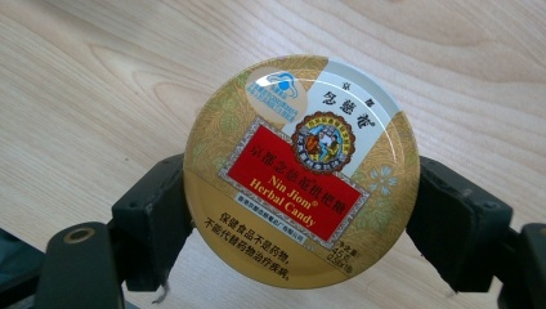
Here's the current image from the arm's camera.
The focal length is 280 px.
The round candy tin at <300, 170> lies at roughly 7.8 centimetres from the camera.
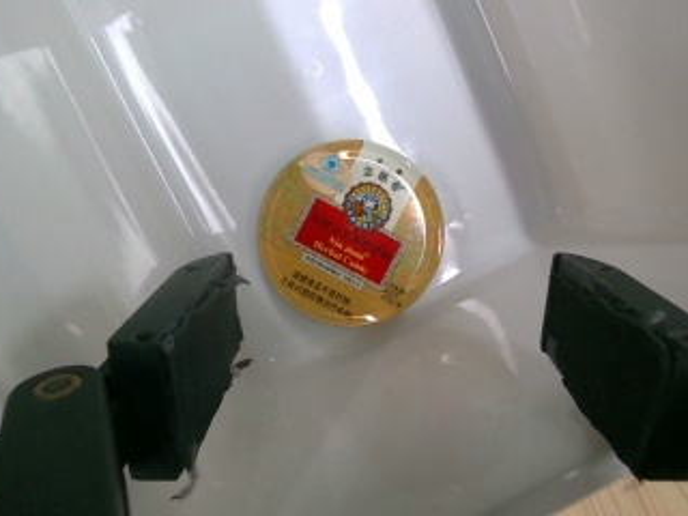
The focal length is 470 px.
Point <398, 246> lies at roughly 17.6 centimetres from the camera.
